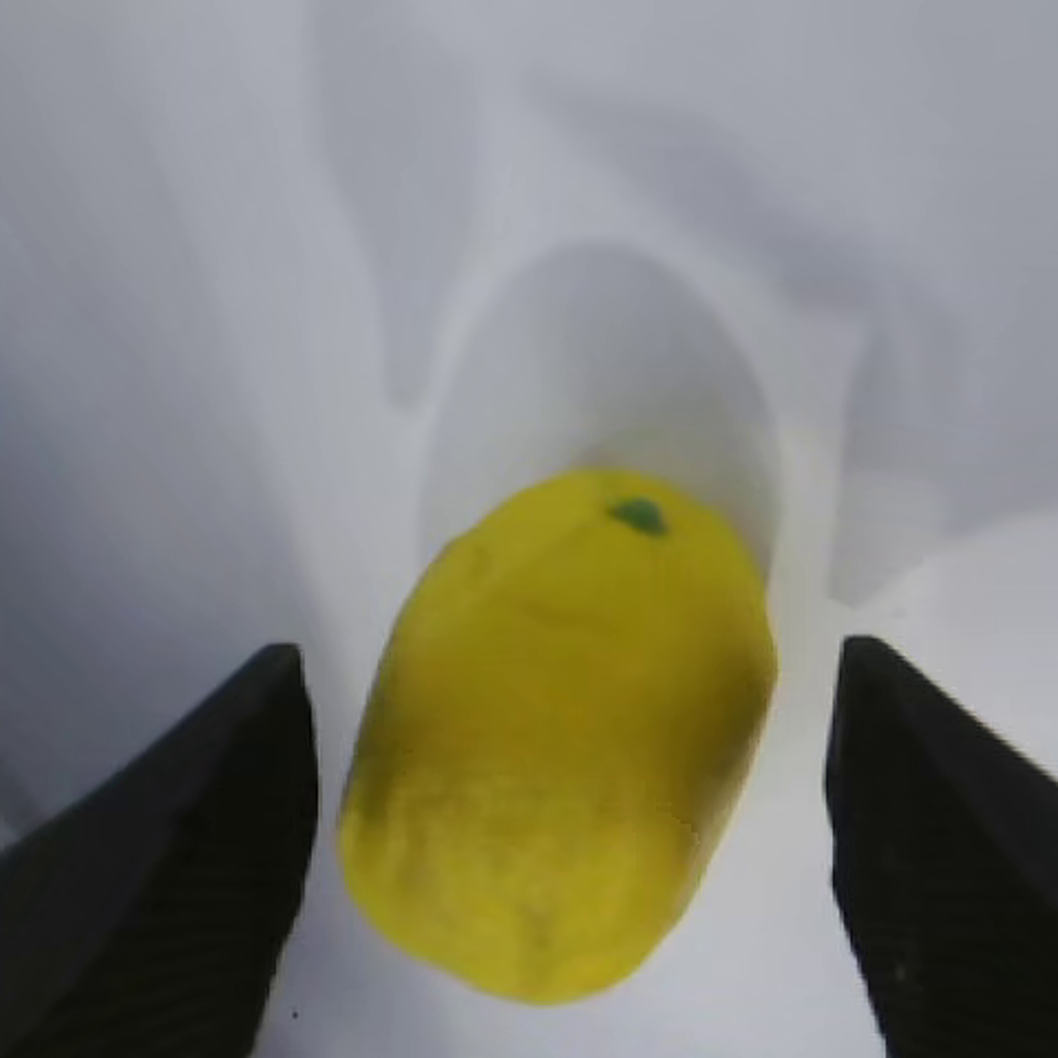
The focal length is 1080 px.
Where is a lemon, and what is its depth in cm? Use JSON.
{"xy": [566, 710], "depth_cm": 11.4}
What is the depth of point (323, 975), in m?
0.212
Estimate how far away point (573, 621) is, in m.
0.119
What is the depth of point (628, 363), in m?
0.146
